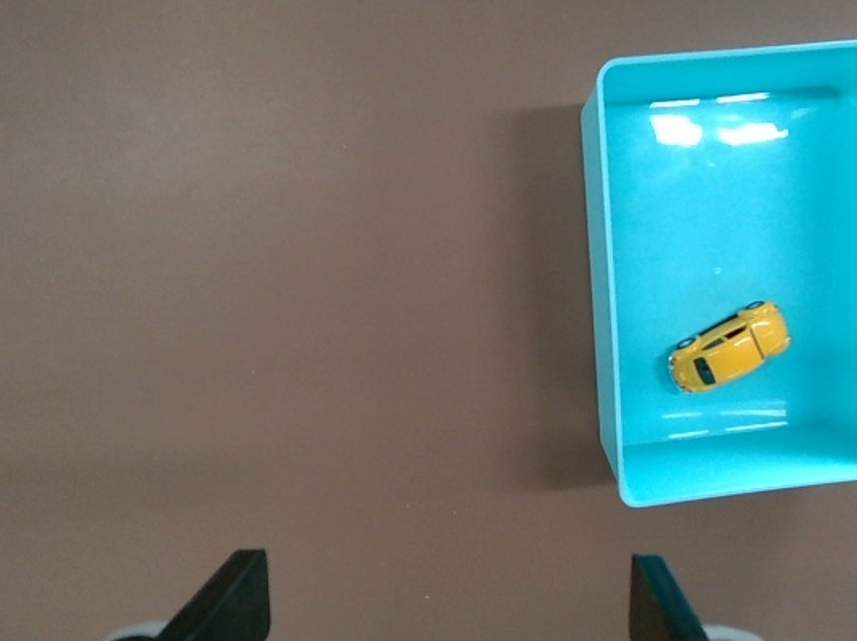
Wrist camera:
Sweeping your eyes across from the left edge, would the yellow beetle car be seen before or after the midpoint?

after

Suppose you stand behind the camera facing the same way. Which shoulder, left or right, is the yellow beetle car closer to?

right

